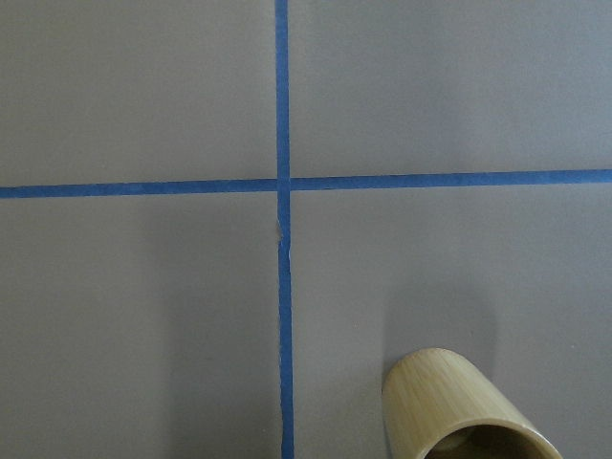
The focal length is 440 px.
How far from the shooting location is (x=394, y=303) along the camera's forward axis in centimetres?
34.9

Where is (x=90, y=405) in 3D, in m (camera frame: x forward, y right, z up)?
(0.363, -0.178, -0.146)

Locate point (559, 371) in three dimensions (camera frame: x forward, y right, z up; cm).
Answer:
(34.1, 19.5, -11.1)

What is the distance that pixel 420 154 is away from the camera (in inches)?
13.70

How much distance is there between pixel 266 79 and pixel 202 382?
25.0cm

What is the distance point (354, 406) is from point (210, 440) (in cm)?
11.9

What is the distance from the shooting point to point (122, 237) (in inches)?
14.24

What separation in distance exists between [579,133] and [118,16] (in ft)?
1.25

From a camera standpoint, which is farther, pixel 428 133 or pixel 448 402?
pixel 428 133

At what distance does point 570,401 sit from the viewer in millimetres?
340

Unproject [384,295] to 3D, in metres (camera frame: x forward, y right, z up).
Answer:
(0.349, 0.061, -0.053)

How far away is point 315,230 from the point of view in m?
0.35

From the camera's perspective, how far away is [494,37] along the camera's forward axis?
34.5 centimetres

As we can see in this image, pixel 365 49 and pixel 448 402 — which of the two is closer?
pixel 448 402

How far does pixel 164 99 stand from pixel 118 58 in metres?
0.05

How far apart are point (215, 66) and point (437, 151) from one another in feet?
0.62

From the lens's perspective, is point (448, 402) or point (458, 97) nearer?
point (448, 402)

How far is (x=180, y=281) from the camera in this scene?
359 millimetres

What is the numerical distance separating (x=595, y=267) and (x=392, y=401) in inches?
7.37

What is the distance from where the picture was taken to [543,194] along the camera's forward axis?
34.2 cm

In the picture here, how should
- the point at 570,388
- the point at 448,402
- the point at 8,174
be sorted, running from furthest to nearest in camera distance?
the point at 8,174, the point at 570,388, the point at 448,402

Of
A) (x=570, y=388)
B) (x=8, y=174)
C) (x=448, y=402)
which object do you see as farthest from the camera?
(x=8, y=174)

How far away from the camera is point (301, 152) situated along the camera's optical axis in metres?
0.35
